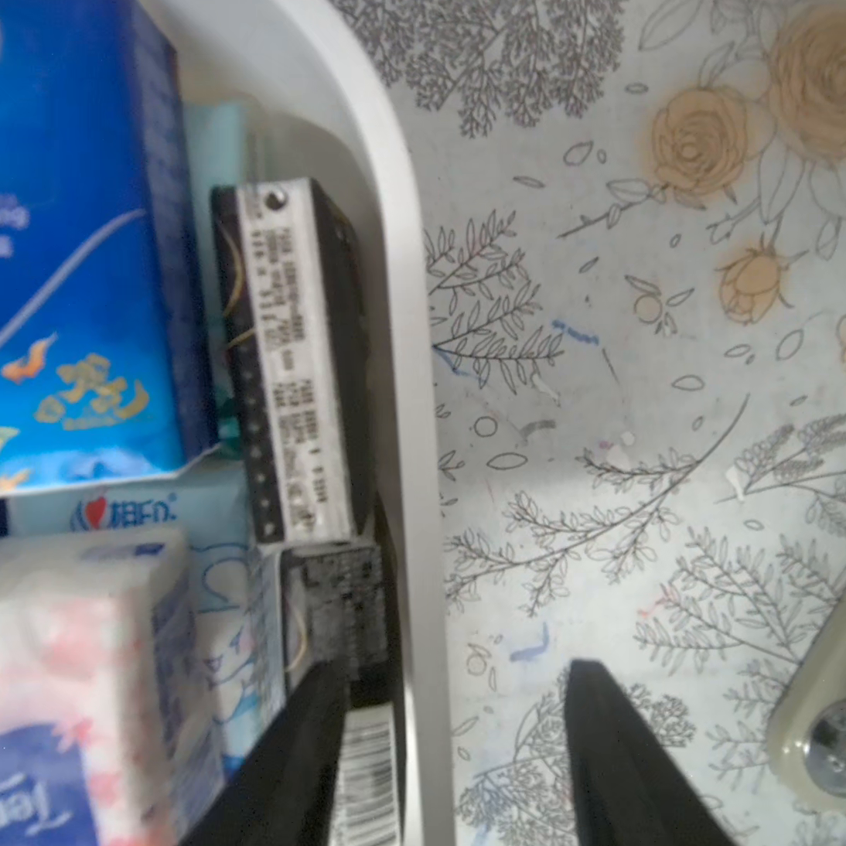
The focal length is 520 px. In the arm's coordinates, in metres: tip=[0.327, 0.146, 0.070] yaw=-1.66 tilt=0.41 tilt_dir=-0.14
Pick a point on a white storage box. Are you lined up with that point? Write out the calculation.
White storage box: at (258, 34)
Spot straight below the gripper: (458, 691)
Error right in the picture ≈ -0.032 m
Error up in the picture ≈ 0.105 m
Picture right, in the arm's axes = (cos(yaw), sin(yaw)) = (cos(-1.66), sin(-1.66)) = (-0.089, -0.996)
Picture up, in the arm's axes = (-sin(yaw), cos(yaw)) = (0.996, -0.089)
Move = error right × picture right + error up × picture up = -0.032 × (-0.089, -0.996) + 0.105 × (0.996, -0.089) = (0.107, 0.023) m
Goal = tip + move = (0.327, 0.146) + (0.107, 0.023) = (0.434, 0.169) m
Distance to move = √(0.107² + 0.023²) = 0.109 m
Lined up (within 0.02 m)? 0.109 ≥ 0.02, so no
